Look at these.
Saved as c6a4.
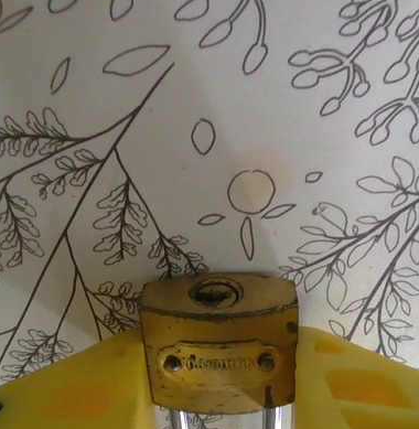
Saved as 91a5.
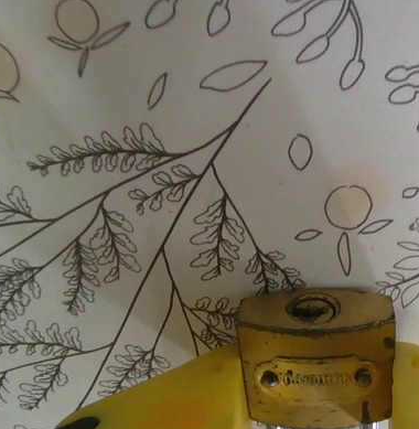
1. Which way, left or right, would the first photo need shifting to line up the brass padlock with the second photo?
right
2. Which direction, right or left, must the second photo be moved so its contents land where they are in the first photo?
left
